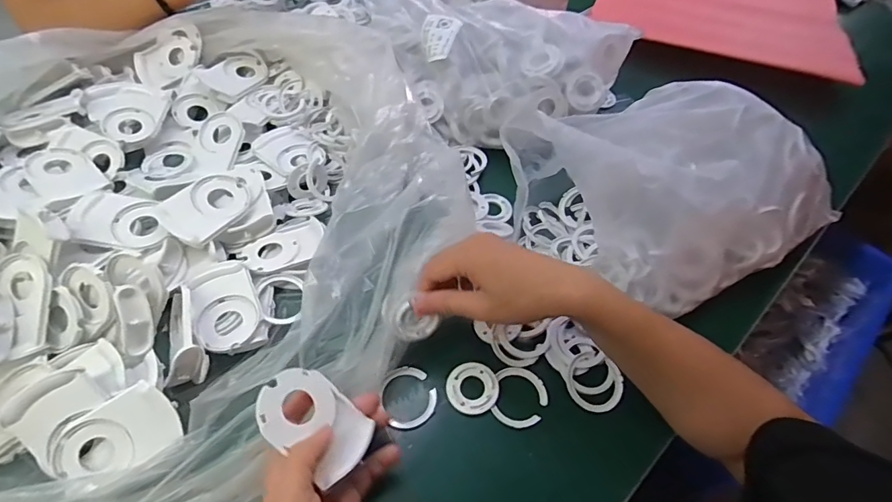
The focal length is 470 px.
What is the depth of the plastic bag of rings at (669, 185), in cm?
47.3
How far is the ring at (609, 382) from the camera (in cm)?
40.5
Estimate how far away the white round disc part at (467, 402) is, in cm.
40.2
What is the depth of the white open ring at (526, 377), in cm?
40.0
